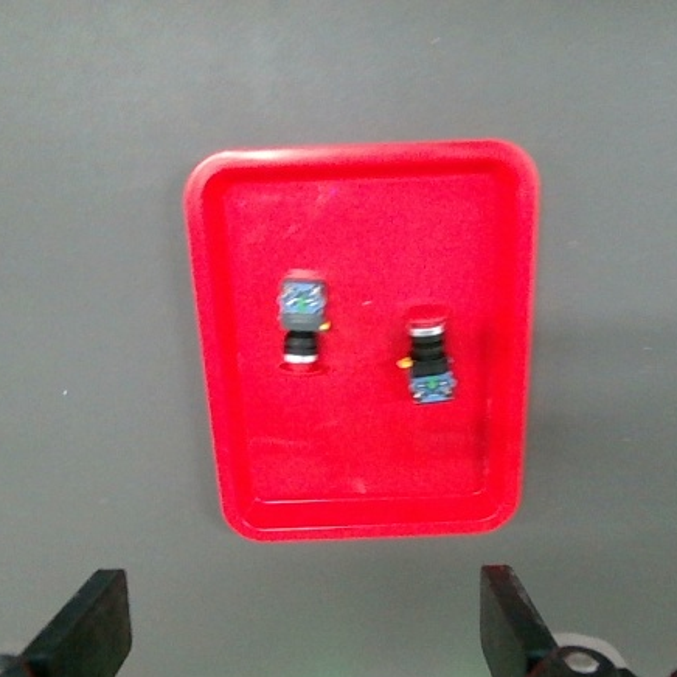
The width across the red tray seen at (328, 454) works out to 269 mm.
The camera sees the red tray seen at (328, 454) at a depth of 550 mm.
